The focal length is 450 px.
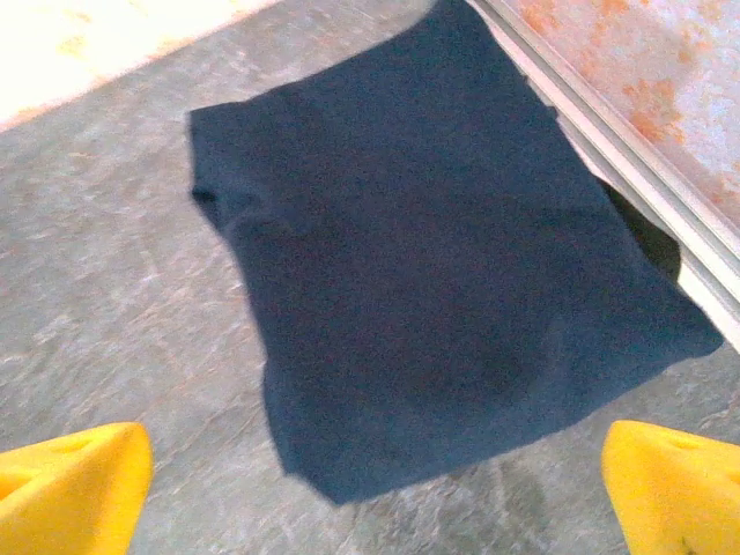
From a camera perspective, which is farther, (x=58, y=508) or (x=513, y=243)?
(x=513, y=243)

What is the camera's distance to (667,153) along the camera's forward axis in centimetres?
30.5

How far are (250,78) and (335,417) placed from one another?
29.6 centimetres

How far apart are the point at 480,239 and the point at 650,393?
11.6cm

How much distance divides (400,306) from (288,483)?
0.117m

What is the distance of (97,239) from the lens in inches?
12.45

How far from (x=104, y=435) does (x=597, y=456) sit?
20.6cm

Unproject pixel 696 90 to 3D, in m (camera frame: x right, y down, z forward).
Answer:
(0.194, -0.110, 0.269)

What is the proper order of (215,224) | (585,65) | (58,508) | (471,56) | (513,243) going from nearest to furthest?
(58,508) < (513,243) < (471,56) < (215,224) < (585,65)

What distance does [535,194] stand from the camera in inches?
7.69

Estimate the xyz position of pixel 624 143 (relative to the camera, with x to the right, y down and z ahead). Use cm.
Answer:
(16.9, -8.8, 30.3)

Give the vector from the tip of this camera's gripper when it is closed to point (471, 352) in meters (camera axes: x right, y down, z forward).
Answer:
(0.036, -0.006, 0.076)

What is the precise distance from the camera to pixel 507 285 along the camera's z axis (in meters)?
0.181

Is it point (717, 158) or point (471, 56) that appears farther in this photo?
point (717, 158)

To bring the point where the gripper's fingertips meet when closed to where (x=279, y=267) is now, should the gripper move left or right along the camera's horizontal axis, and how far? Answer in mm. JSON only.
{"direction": "left", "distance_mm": 40}

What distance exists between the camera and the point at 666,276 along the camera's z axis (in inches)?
6.76

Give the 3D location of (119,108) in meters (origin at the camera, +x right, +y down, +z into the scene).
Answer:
(-0.211, -0.137, 0.371)

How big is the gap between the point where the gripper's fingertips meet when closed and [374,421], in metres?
0.072

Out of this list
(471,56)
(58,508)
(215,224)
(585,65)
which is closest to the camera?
(58,508)

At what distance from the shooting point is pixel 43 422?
26.6 centimetres

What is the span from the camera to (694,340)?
16.2 cm

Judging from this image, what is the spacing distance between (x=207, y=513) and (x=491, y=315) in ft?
0.580

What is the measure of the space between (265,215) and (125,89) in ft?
0.911

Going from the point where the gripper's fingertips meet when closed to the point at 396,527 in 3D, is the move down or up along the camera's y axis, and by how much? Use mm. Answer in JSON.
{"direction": "down", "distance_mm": 84}

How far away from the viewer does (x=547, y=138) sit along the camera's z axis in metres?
0.198

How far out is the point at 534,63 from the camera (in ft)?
1.112
